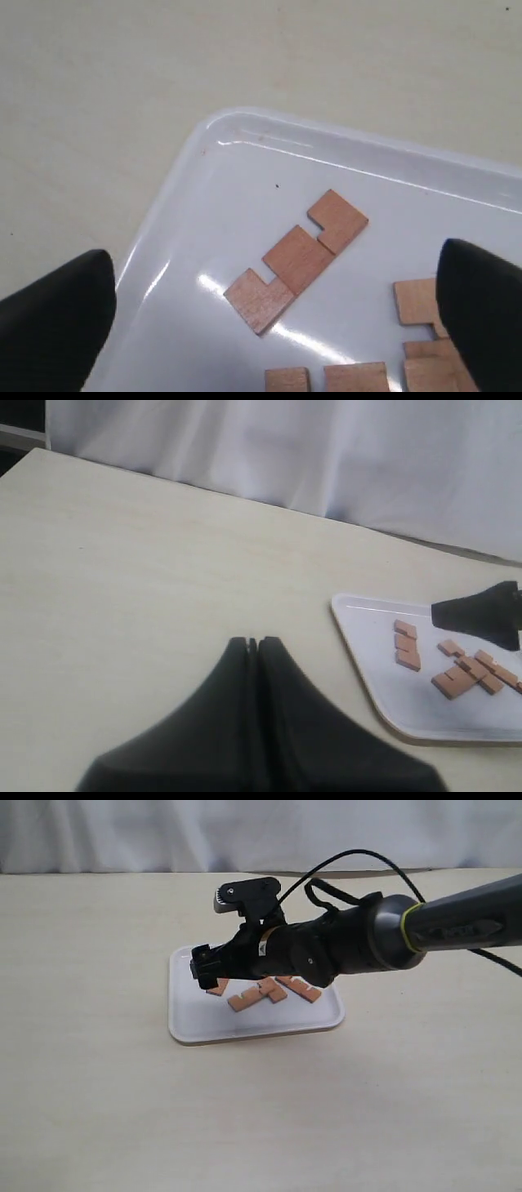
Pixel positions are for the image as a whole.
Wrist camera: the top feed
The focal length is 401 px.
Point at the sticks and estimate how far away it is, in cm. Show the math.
Pixel: (297, 259)
Edge pixels: (279, 277), (316, 240)
Apparent span = sqrt((316 - 279)^2 + (277 - 240)^2) = 52 px
Actual span: about 2.7 cm
Depth = focal length * actual span / apparent span = 401 * 2.7 / 52 = 20.8 cm
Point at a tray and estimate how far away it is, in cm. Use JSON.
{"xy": [238, 132], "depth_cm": 24.0}
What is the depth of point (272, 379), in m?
0.18
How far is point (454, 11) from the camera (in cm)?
26.3
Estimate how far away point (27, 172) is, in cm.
25.6
